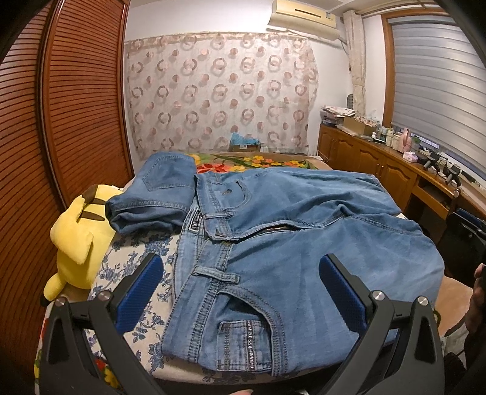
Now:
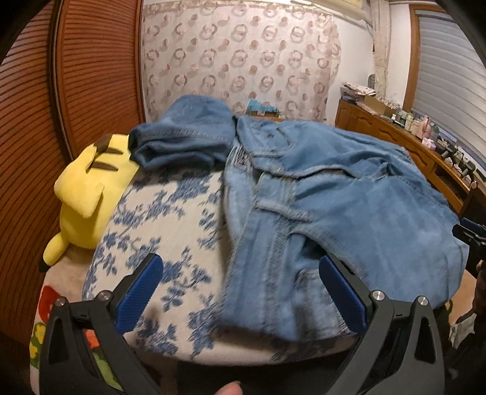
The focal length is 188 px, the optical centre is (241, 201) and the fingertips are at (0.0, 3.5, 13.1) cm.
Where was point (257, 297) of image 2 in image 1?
[186, 338]
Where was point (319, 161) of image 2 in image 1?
[268, 216]
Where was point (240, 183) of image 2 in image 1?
[188, 249]
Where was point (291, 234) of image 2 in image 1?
[219, 293]
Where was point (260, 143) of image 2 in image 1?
[216, 202]
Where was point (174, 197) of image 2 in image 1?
[142, 258]
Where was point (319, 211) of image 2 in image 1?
[248, 273]
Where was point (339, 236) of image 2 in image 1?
[263, 294]
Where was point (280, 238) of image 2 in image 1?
[209, 297]
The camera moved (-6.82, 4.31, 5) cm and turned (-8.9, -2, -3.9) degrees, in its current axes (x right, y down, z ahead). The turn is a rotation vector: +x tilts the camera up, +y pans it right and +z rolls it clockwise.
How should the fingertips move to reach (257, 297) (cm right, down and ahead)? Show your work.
Match in image 1: (186, 338)
Lens distortion: too large to triangulate
Depth ≈ 11.5 cm
Right of the camera ≈ 1.1 cm
Down from the camera ≈ 6.4 cm
From the fingertips = (right, down, depth) − fingertips = (1.1, 6.4, 11.5) − (0.0, 3.5, 13.1) = (1.1, 2.9, -1.6) cm
Would closing now pinch that exact spot? no
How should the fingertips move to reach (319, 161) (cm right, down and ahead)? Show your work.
Match in image 1: (268, 216)
Lens distortion: too large to triangulate
Depth ≈ 28.0 cm
Right of the camera ≈ 12.5 cm
Down from the camera ≈ -6.5 cm
From the fingertips = (right, down, depth) − fingertips = (12.5, -6.5, 28.0) − (0.0, 3.5, 13.1) = (12.5, -10.0, 14.9) cm
Would closing now pinch that exact spot? no
